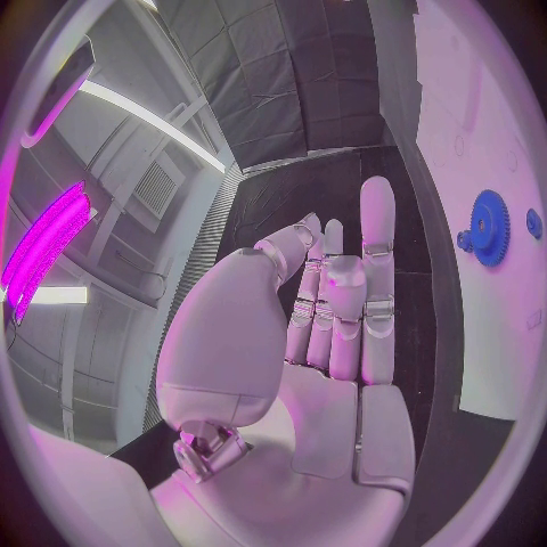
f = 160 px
Determine whether pixel (164, 148) is located at a distance greater than 0.55 m from the camera.
yes

Guess how far pixel (195, 131) is from the lens. Use m.
about 1.62 m

Now find how far pixel (294, 150) is from pixel (279, 187). Use m.
about 0.27 m

